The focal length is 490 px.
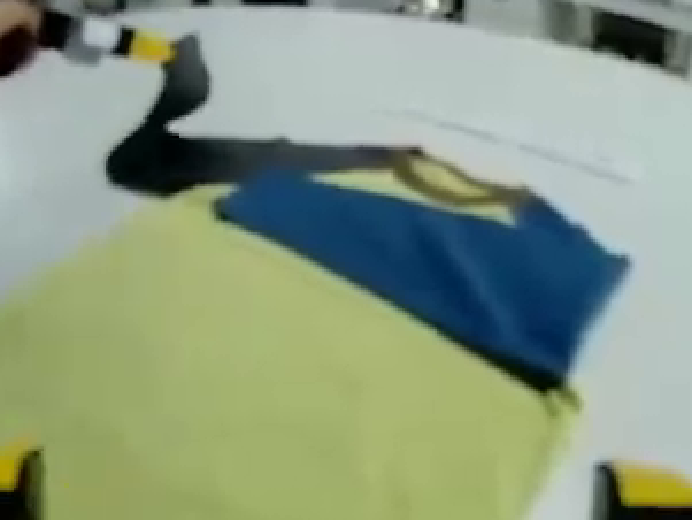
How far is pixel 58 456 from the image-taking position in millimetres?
211

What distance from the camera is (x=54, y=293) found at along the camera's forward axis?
1.039ft

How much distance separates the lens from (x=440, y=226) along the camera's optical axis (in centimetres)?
36.8

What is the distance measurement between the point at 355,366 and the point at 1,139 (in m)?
0.68

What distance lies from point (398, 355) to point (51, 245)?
31.0 cm

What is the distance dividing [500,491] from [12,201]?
0.52 m

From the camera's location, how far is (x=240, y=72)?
74.9cm

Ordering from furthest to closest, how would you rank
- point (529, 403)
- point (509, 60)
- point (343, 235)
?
point (509, 60), point (343, 235), point (529, 403)

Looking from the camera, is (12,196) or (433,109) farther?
(433,109)

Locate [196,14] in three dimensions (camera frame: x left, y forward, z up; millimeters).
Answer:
(469, 1353, 785)

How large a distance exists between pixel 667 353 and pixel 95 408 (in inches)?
13.92

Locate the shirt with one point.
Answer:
[244,447]

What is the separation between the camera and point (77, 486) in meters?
0.20

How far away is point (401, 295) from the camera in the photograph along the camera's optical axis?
12.27 inches

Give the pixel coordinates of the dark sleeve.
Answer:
(157, 127)

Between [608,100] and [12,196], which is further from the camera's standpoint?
[608,100]

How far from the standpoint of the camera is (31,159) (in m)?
0.52

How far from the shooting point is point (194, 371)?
0.868 feet

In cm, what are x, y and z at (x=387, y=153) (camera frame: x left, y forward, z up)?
(-4.2, 47.1, 10.5)
